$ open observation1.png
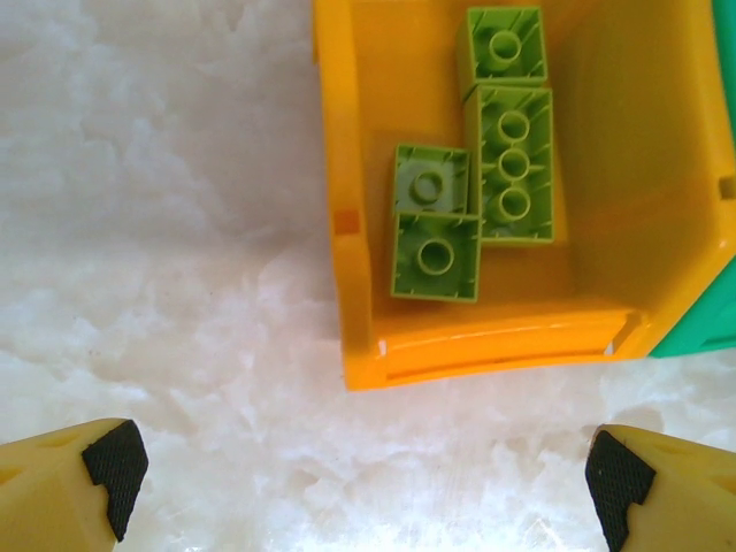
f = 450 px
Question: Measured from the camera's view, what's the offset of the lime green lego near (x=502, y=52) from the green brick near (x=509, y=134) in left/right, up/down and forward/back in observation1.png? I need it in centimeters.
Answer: Left: 0.3 centimetres / up: 3.5 centimetres / back: 0.0 centimetres

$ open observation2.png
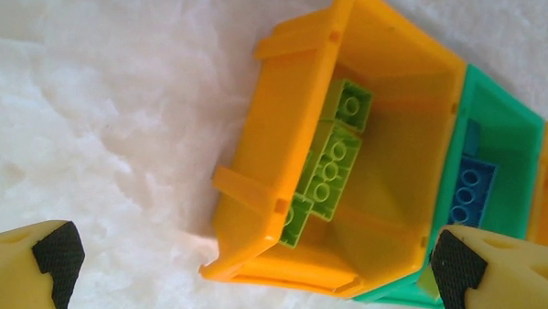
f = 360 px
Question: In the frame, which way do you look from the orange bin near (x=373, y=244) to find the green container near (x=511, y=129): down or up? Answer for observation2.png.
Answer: Up

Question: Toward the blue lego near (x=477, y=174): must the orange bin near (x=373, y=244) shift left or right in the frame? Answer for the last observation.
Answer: Right

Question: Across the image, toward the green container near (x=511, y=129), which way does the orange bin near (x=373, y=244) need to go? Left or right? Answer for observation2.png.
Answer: Right

